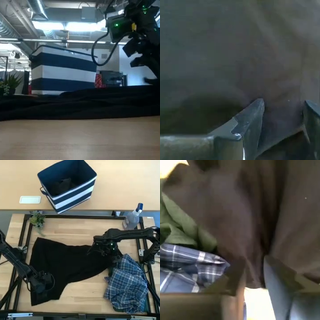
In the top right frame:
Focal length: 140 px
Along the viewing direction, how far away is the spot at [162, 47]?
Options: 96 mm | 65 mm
96 mm
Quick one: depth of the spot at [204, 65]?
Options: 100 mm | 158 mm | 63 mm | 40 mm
100 mm
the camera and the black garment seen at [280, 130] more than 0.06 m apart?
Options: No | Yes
Yes
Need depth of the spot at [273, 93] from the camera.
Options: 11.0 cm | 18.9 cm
11.0 cm
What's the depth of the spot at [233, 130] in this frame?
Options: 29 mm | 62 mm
62 mm
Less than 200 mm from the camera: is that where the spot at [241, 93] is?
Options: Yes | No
Yes
